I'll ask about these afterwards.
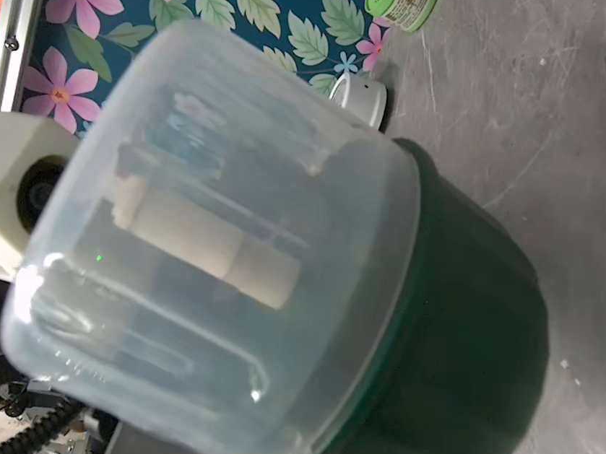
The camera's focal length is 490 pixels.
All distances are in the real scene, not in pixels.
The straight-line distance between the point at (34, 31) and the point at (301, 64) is 12.6 inches.
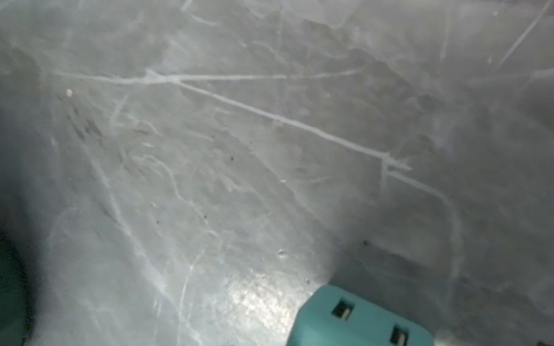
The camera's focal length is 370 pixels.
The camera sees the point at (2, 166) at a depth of 7.2 inches.
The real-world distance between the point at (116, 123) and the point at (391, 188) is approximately 4.1 inches.
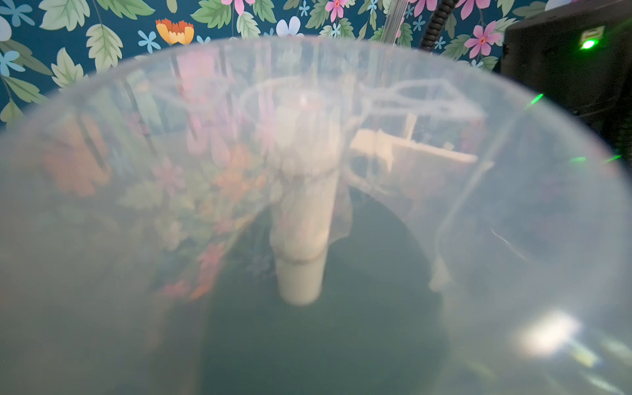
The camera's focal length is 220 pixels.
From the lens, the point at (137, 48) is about 15.1 inches away.
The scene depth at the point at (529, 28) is 5.0 inches.
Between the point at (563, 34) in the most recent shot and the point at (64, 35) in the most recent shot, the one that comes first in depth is the point at (563, 34) in the most recent shot.
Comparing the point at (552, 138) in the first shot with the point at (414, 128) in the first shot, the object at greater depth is the point at (414, 128) in the first shot.
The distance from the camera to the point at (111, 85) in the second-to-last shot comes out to 6.2 inches.
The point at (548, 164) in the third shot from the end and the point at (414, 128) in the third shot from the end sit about 7.1 inches from each other.
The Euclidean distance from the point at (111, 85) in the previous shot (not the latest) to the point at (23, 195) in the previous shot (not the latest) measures 2.3 inches.
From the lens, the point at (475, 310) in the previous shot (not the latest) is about 4.2 inches away.
